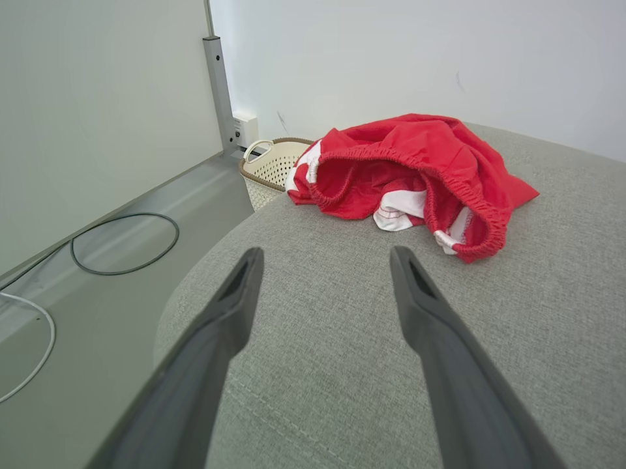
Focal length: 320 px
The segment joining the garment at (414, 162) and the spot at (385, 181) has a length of 3 centimetres.
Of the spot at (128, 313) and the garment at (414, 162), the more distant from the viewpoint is the spot at (128, 313).
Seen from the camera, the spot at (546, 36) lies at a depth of 47 centimetres.
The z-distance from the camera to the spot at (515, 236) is 23 centimetres.
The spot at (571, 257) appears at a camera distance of 21 centimetres.
